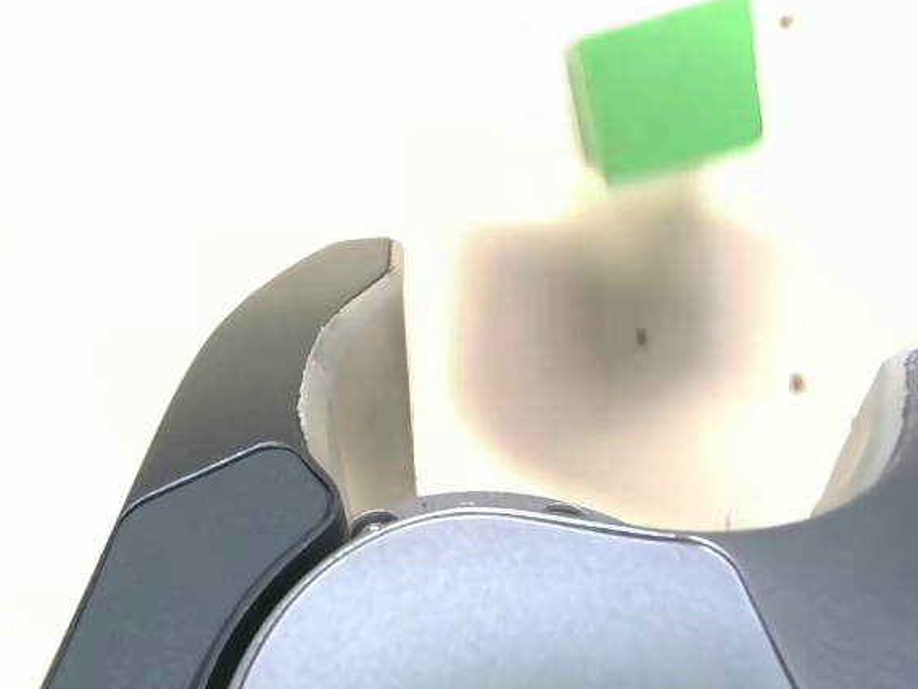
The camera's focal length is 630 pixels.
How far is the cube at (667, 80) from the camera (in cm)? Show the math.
Actual span ≈ 3.8 cm
Endpoints: (650, 18), (691, 164)
Span in pixels = √((691 - 650)² + (164 - 18)²) = 152 px
Distance = focal length · actual span / span in pixels = 630 · 3.8 / 152 = 15.8 cm
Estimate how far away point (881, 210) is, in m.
0.199
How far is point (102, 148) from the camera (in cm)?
23.0
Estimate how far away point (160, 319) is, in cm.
25.2
